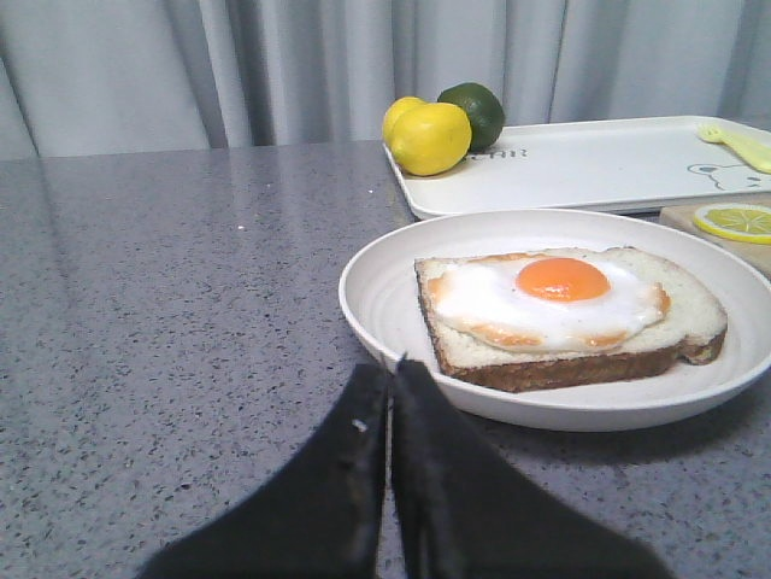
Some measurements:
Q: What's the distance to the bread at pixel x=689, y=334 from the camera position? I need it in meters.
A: I'd estimate 0.252 m.
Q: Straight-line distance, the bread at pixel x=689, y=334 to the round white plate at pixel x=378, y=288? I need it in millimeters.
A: ~149 mm
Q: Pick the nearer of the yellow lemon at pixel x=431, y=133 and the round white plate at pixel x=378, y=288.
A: The nearer one is the round white plate.
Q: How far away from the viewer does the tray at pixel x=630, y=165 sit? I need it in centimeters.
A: Depth: 55.1 cm.
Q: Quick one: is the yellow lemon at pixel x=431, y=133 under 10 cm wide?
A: Yes
